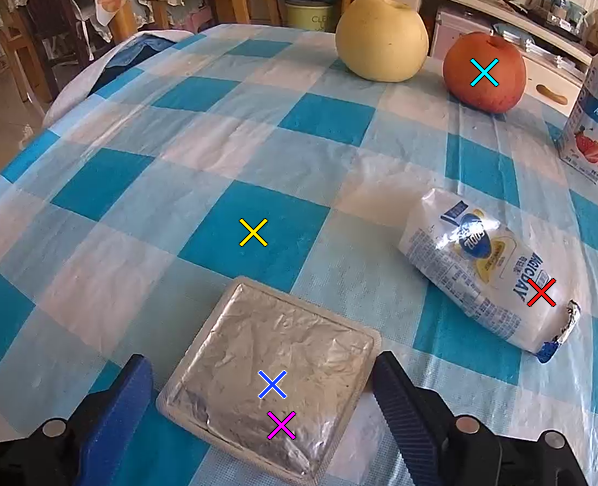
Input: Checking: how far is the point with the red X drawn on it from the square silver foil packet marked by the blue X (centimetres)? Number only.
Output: 11.7
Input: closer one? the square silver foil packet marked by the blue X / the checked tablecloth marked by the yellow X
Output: square silver foil packet
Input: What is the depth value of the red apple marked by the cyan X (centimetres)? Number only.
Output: 21.7
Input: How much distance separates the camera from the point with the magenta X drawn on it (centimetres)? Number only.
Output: 8.9
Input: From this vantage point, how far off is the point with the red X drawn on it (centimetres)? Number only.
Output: 11.5
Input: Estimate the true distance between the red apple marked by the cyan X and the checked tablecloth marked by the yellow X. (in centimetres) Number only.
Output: 22.9
